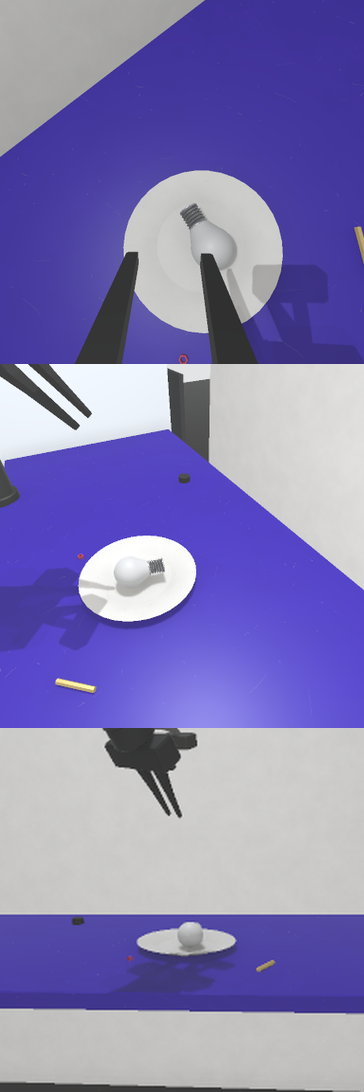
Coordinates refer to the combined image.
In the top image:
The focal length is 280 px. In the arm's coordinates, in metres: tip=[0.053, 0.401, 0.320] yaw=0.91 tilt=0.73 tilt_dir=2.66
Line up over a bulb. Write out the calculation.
Bulb: at (207, 237)
Spot straight below the gripper: (202, 267)
Gap right in the image ≈ 0.009 m
Gap up in the image ≈ 0.032 m
Image right, in the arm's axes = (cos(yaw), sin(yaw)) = (cos(0.91), sin(0.91)) = (0.614, 0.790)
Image up, in the arm's axes = (-sin(yaw), cos(yaw)) = (-0.790, 0.614)
Move = gap right * image right + gap up * image up = 0.009 * (0.614, 0.790) + 0.032 * (-0.790, 0.614) = (-0.020, 0.027) m
New position = tip + move = (0.053, 0.401) + (-0.020, 0.027) = (0.033, 0.428) m
Distance to move = sqrt((-0.020)^2 + 0.027^2) = 0.034 m
Lined up before the move (within 0.02 m)? 0.034 >= 0.02, so no
